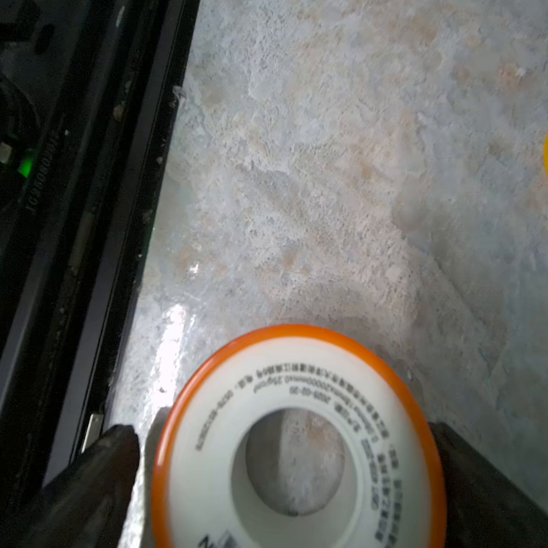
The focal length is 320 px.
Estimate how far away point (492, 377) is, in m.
0.104
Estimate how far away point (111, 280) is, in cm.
12.1
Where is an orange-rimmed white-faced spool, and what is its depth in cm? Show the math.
Position in the image: (286, 365)
Endpoints: (161, 436), (432, 436)
Apparent span = 432 - 161 = 271 px
True span ≈ 6.8 cm
Depth = focal length × true span / apparent span = 320 × 6.8 / 271 = 8.0 cm
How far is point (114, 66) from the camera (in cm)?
14.4
